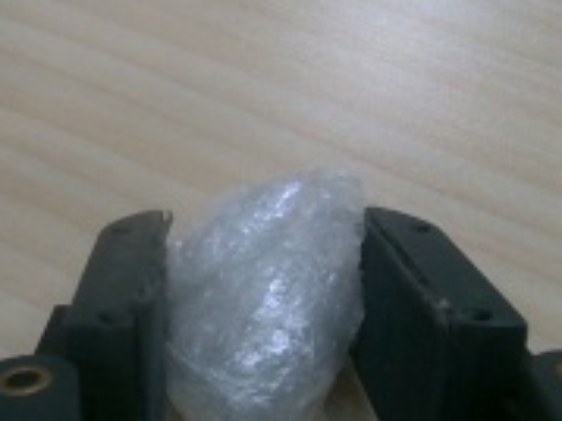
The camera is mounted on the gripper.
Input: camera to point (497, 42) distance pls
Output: around 0.167 m
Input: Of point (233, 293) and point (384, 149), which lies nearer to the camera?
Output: point (233, 293)
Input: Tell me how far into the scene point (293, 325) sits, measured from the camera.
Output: around 0.085 m
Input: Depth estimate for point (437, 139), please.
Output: around 0.147 m
